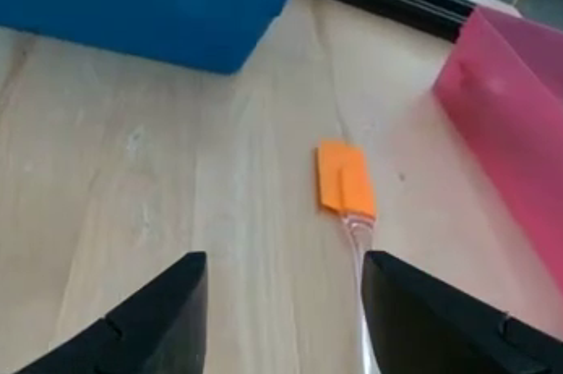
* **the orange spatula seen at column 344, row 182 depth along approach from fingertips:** 6.8 in
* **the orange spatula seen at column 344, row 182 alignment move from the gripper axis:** 2.0 in to the right, 1.8 in down
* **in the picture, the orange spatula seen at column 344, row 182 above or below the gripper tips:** above
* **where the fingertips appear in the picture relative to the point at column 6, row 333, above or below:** above
